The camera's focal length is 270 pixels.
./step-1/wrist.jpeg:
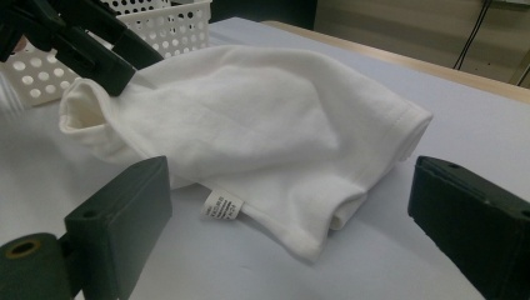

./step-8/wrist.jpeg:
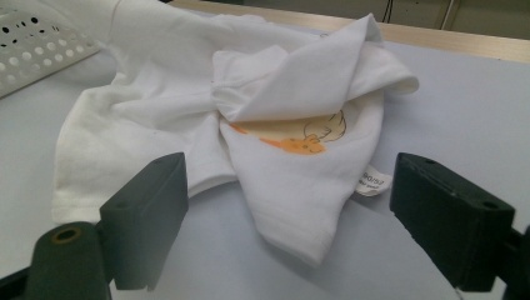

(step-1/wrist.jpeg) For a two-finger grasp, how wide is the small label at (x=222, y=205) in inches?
0.9
